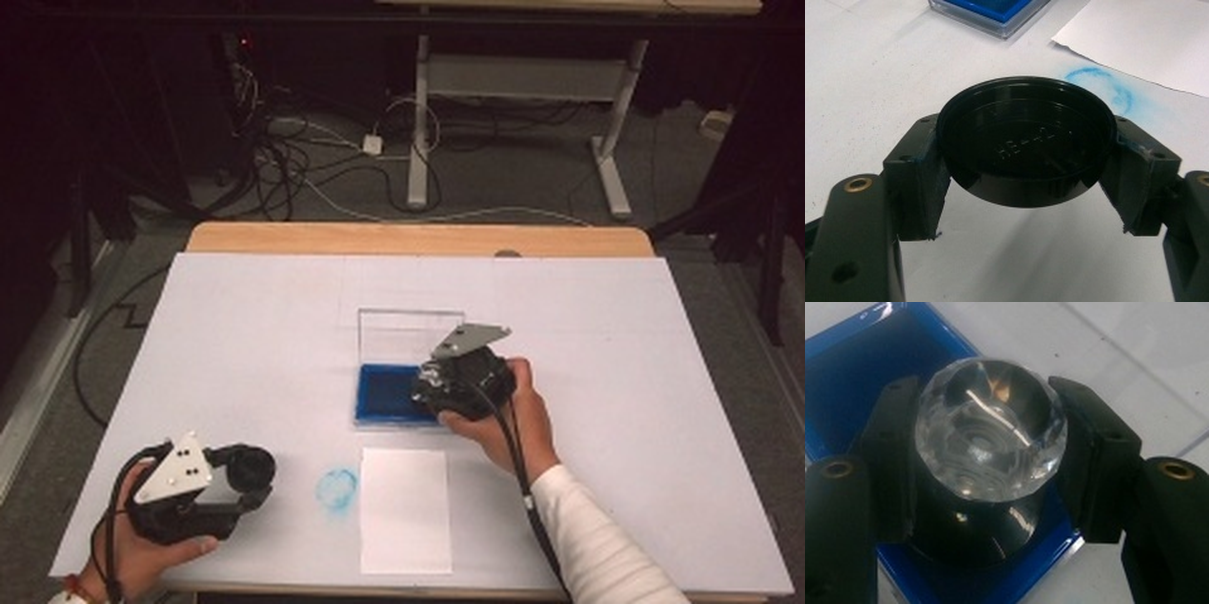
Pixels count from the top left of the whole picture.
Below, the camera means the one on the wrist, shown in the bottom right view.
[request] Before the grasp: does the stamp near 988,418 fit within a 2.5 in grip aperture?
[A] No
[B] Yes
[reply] B
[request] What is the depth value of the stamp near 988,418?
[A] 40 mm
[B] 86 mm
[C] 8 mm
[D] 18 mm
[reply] B
